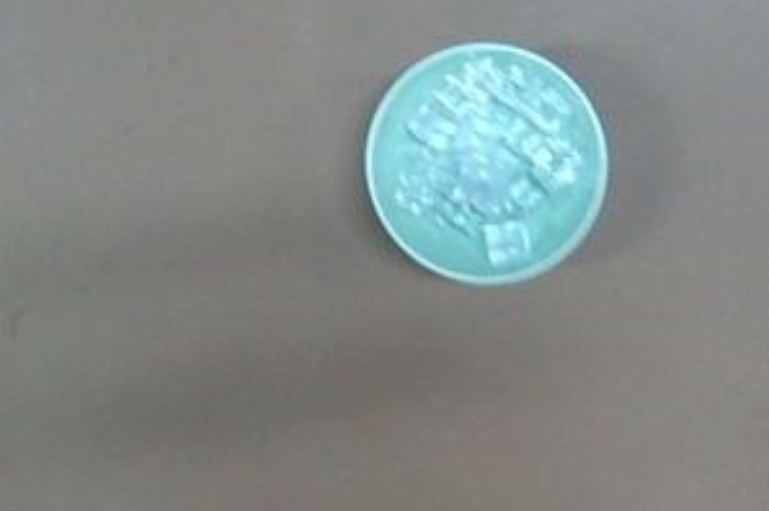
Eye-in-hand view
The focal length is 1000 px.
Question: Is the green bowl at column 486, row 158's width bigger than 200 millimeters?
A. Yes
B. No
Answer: B

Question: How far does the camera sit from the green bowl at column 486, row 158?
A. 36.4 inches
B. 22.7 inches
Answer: B

